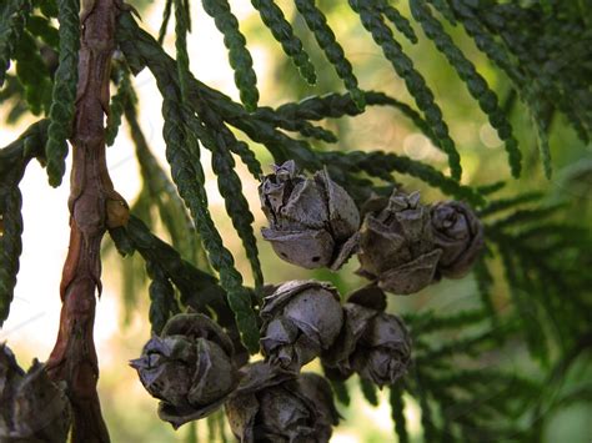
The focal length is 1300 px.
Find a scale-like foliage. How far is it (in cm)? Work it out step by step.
Pixel: (190, 174)
Edge pixels: (128, 14), (255, 351)
Size in the image = √((255 - 128)² + (351 - 14)²) = 360 px
Actual size ≈ 3.3 cm
Distance from the camera = focal length · actual size / size in the image = 1300 · 3.3 / 360 = 11.9 cm
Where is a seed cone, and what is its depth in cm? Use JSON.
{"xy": [187, 368], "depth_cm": 11.0}
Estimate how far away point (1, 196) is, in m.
0.122
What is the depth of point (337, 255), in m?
0.116
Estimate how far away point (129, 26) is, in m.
0.127
